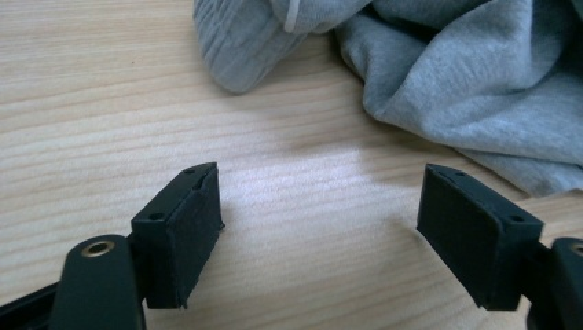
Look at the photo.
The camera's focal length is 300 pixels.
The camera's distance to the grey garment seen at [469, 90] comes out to ten centimetres.
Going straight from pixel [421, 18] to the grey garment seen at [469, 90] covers four centimetres.
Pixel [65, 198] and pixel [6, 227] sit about two centimetres from each other.
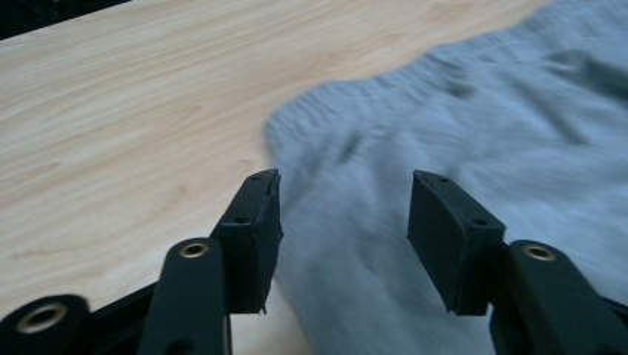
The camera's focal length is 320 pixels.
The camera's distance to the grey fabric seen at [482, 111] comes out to nineteen centimetres.
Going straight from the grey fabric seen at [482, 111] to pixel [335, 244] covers twelve centimetres.
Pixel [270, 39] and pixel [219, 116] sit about nine centimetres from each other.
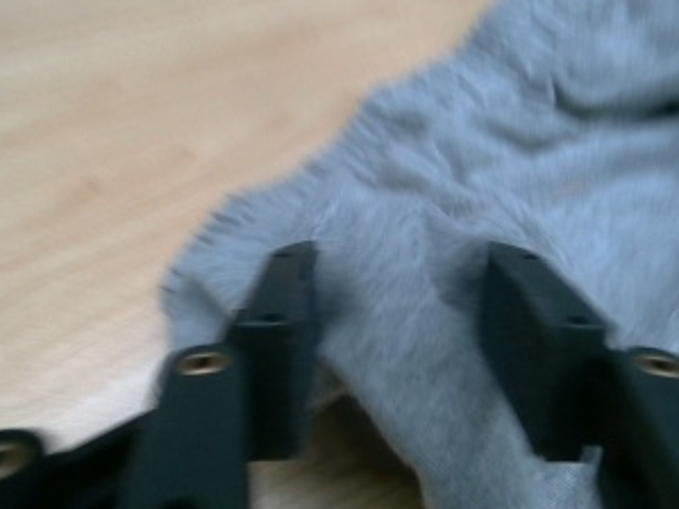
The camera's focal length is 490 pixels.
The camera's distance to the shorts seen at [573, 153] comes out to twenty centimetres.
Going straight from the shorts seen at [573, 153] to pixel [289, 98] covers thirteen centimetres.
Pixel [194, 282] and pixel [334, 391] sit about six centimetres from each other.
